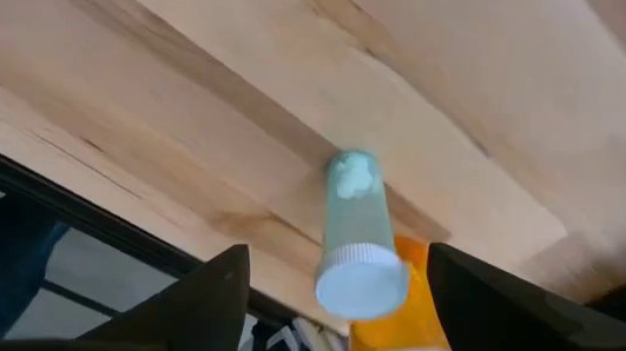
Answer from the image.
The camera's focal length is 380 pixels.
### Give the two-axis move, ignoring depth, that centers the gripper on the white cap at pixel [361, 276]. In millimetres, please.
right by 5 mm; down by 4 mm

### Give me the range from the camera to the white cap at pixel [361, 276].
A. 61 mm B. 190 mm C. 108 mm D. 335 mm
C

